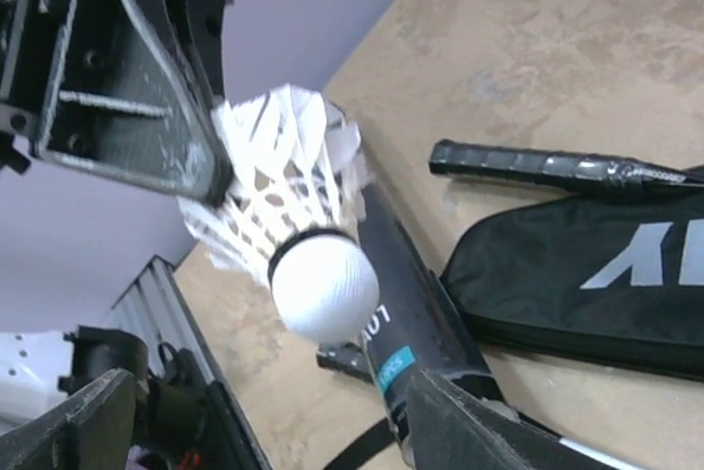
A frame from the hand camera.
> How far away from the viewer does the shuttlecock @ (279, 231) sit?
A. 24.4 centimetres
B. 15.9 centimetres
B.
> Distance, please: fingertips to the bag @ (692, 287).
A. 15.0 centimetres
B. 58.7 centimetres
C. 116.2 centimetres
D. 29.6 centimetres
D.
